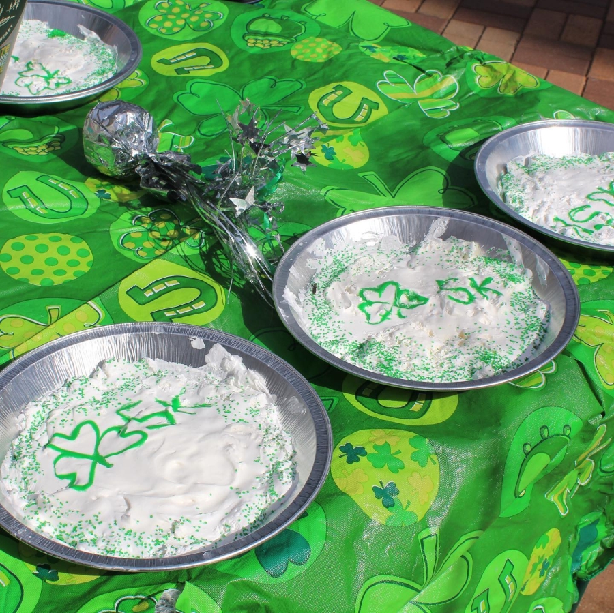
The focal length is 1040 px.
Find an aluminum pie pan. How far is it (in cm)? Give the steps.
Position in the image: (409, 233)
Edges: (278, 266), (578, 298)
Size in the image = √((578 - 278)² + (298 - 266)²) = 302 px
True size ≈ 23.2 cm
Depth = focal length · true size / size in the image = 1040 · 23.2 / 302 = 79.9 cm
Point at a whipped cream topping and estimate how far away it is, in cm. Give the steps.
Position in the image: (422, 308)
Edges: (285, 294), (547, 320)
Size in the image = √((547 - 285)² + (320 - 294)²) = 263 px
True size ≈ 19.5 cm
Depth = focal length · true size / size in the image = 1040 · 19.5 / 263 = 77.1 cm
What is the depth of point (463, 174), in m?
0.942
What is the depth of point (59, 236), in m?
0.839
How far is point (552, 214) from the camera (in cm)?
86.0
